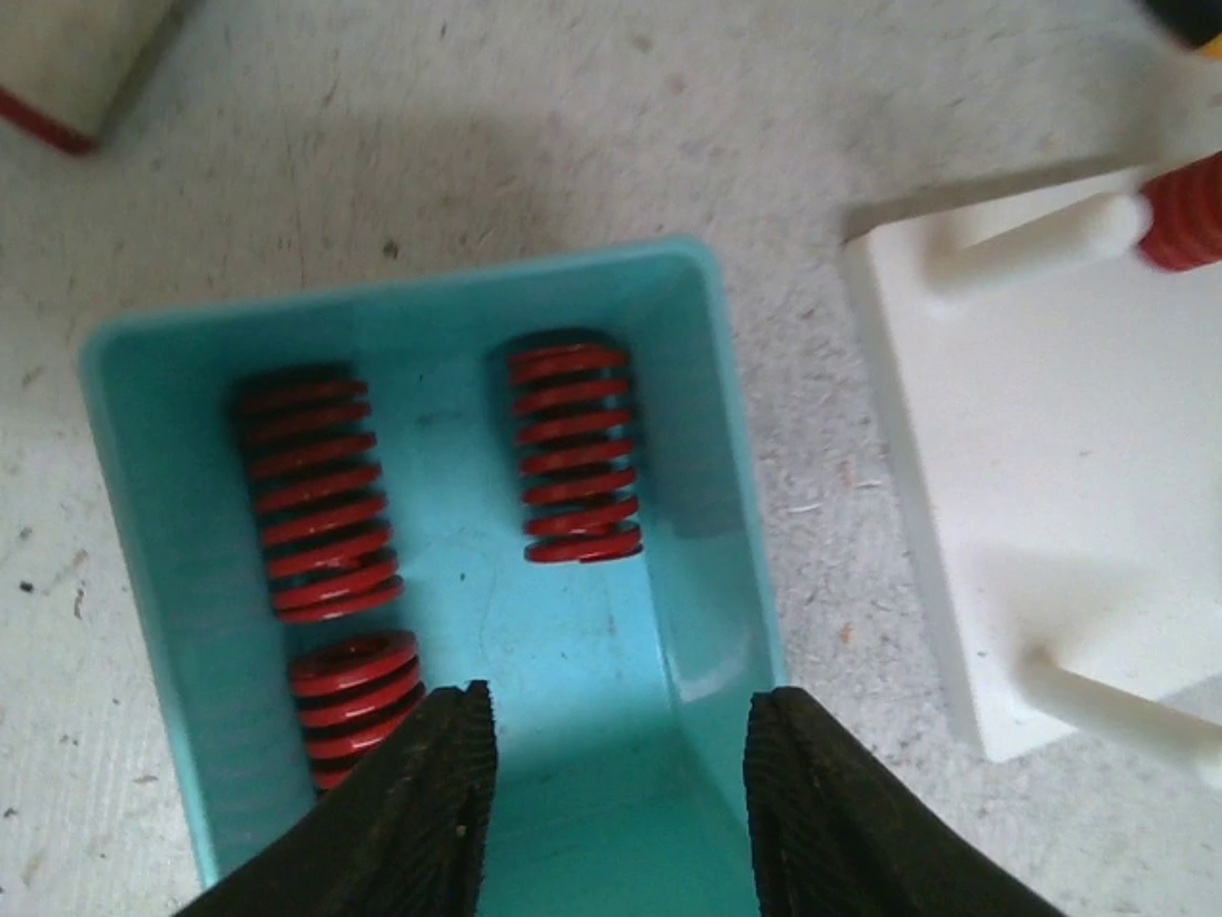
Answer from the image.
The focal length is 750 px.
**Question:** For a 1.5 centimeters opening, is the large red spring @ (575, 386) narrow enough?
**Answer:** no

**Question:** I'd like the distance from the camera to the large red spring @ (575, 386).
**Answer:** 17.5 centimeters

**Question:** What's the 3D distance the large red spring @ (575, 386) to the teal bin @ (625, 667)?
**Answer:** 8.1 centimeters

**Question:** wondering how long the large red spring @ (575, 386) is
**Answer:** 5.1 centimeters

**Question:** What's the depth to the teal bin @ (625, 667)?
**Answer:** 20.6 centimeters

